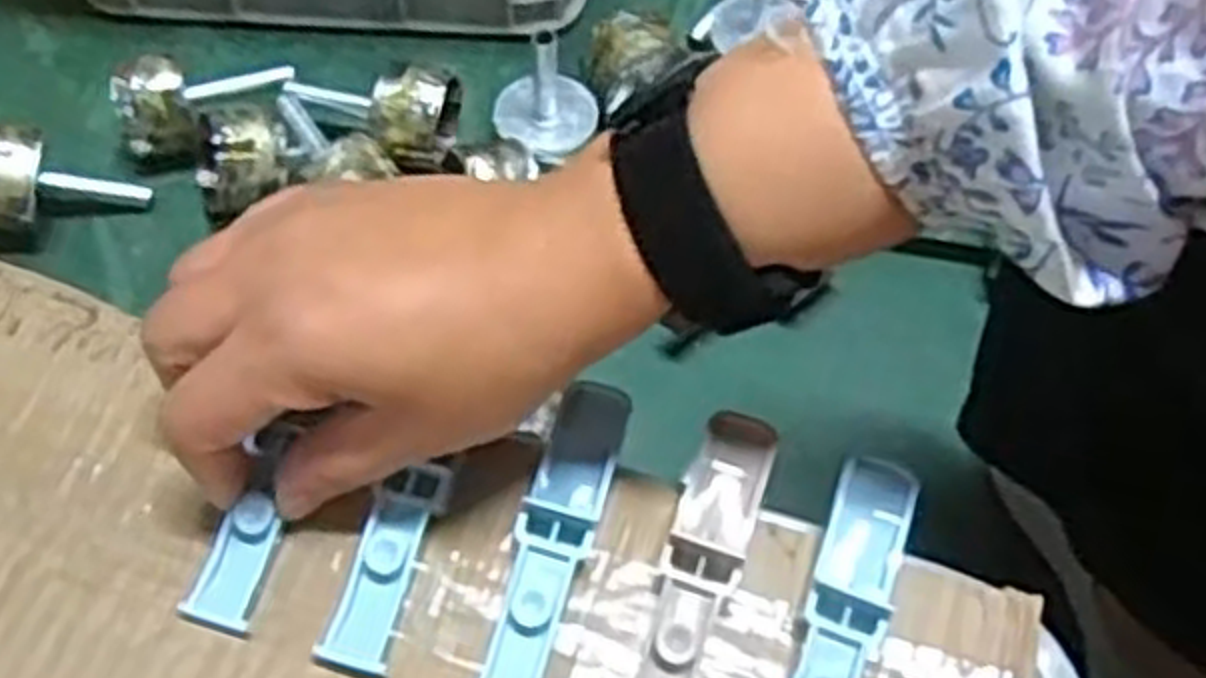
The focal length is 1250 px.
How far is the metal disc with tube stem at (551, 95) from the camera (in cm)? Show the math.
Endpoints: (557, 37), (498, 138)
Physical span ≈ 6.8 cm
Span in the image = √((557 - 498)² + (138 - 37)²) = 117 px
Distance from the camera = focal length · physical span / span in the image = 1250 · 6.8 / 117 = 72.6 cm
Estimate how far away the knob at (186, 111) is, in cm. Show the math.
Endpoints: (115, 73), (292, 85)
Physical span ≈ 11.0 cm
Span in the image = √((292 - 115)² + (85 - 73)²) = 177 px
Distance from the camera = focal length · physical span / span in the image = 1250 · 11.0 / 177 = 77.7 cm
